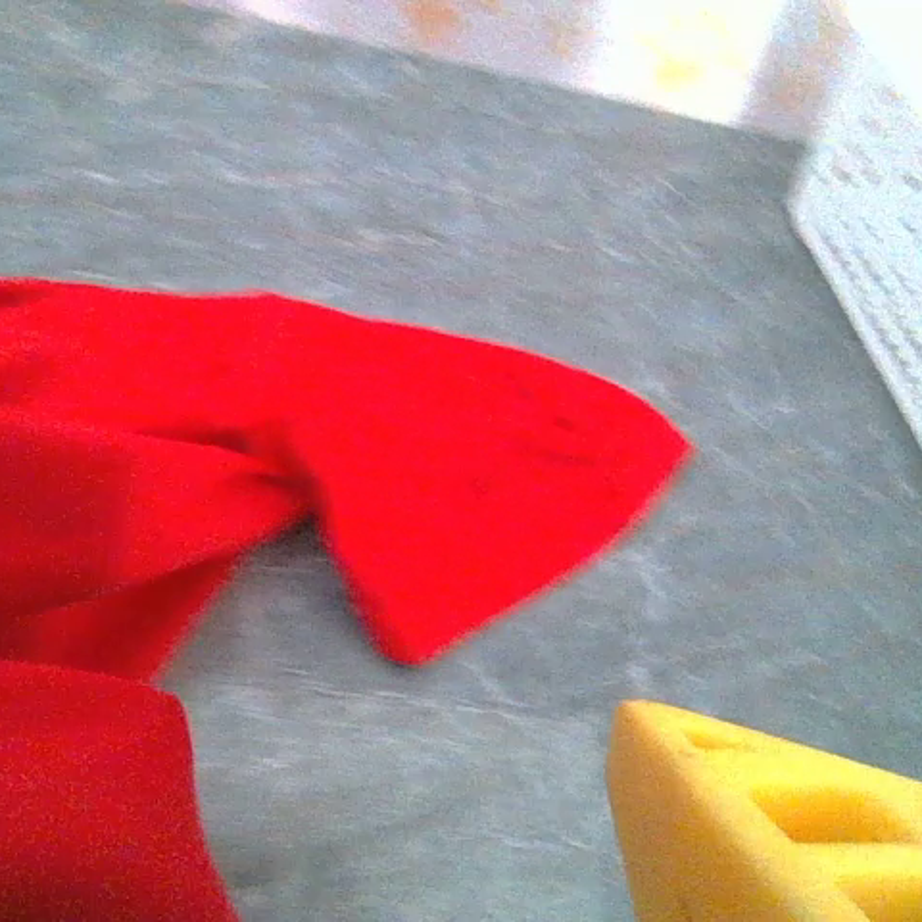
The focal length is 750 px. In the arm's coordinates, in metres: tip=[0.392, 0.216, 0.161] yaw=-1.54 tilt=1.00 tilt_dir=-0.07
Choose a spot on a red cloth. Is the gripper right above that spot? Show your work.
Red cloth: pixel (458, 471)
Going straight down, the gripper lands at: (316, 829)
Offset right in the picture ~ 0.046 m
Offset up in the picture ~ 0.121 m
Picture right, in the arm's axes = (cos(yaw), sin(yaw)) = (cos(-1.54), sin(-1.54)) = (0.031, -1.000)
Picture up, in the arm's axes = (-sin(yaw), cos(yaw)) = (1.000, 0.031)
Move = offset right * picture right + offset up * picture up = 0.046 * (0.031, -1.000) + 0.121 * (1.000, 0.031) = (0.122, -0.042) m
Target = tip + move = (0.392, 0.216) + (0.122, -0.042) = (0.514, 0.174) m
Length of the move = sqrt(0.122**2 + (-0.042)**2) = 0.129 m
Lined up (within 0.02 m)? 0.129 >= 0.02, so no
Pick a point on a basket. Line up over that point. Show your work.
Basket: pixel (897, 187)
Going straight down, the gripper lands at: (316, 829)
Offset right in the picture ~ 0.234 m
Offset up in the picture ~ 0.249 m
Picture right, in the arm's axes = (cos(yaw), sin(yaw)) = (cos(-1.54), sin(-1.54)) = (0.031, -1.000)
Picture up, in the arm's axes = (-sin(yaw), cos(yaw)) = (1.000, 0.031)
Move = offset right * picture right + offset up * picture up = 0.234 * (0.031, -1.000) + 0.249 * (1.000, 0.031) = (0.256, -0.226) m
Target = tip + move = (0.392, 0.216) + (0.256, -0.226) = (0.648, -0.010) m
Length of the move = sqrt(0.256**2 + (-0.226)**2) = 0.341 m
Already lined up (within 0.02 m)? 0.341 >= 0.02, so no
